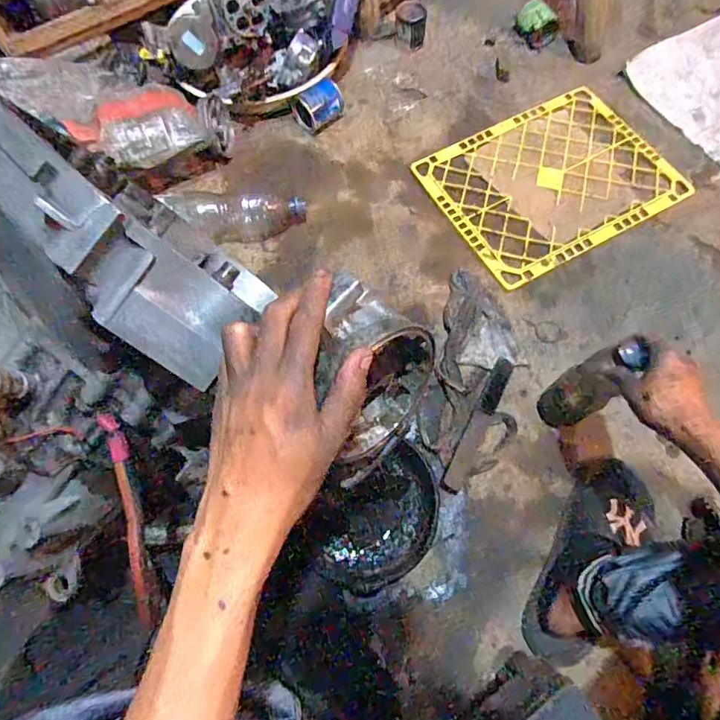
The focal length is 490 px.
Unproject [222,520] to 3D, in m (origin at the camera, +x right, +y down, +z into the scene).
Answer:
(-0.073, 0.086, 0.264)

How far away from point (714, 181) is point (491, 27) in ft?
1.836

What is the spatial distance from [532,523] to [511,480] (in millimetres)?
65

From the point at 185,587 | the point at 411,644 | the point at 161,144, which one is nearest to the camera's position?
the point at 185,587

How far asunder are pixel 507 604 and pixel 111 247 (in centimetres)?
64.6

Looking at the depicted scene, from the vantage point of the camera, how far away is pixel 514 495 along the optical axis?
2.386 ft

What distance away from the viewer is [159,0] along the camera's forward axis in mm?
1047

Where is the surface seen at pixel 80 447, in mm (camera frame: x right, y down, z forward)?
(-244, 76, 434)

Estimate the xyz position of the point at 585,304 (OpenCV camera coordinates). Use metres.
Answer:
(0.391, -0.096, 0.855)

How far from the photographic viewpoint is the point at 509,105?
101.5cm

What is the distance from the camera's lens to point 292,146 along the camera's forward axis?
98.7 cm

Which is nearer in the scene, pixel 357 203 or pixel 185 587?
pixel 185 587

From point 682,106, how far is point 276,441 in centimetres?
115.8

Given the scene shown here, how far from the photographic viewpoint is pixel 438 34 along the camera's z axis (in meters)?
1.060

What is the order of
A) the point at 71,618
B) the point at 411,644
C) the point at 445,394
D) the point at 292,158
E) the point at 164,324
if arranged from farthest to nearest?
1. the point at 292,158
2. the point at 445,394
3. the point at 411,644
4. the point at 71,618
5. the point at 164,324

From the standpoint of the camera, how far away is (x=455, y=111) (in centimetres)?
101.2

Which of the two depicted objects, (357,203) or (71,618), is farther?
(357,203)

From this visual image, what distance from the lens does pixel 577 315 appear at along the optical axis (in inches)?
33.31

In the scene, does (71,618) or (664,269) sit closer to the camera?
(71,618)

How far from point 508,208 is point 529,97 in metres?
0.294

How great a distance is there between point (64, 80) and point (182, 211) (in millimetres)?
355

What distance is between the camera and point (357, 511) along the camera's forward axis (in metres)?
0.700

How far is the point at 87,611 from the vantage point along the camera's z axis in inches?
19.52
